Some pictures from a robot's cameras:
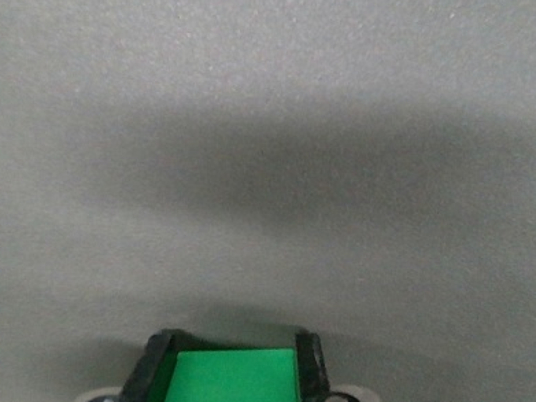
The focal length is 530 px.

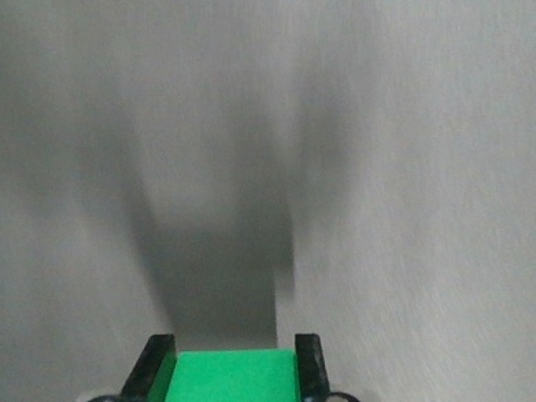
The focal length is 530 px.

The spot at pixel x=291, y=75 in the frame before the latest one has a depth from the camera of 13.3 cm.
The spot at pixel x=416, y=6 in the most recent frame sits 15.7 cm from the camera.
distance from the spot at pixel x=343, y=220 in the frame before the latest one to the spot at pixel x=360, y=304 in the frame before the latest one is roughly 2.6 cm
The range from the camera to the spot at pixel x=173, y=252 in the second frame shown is 18.1 cm.
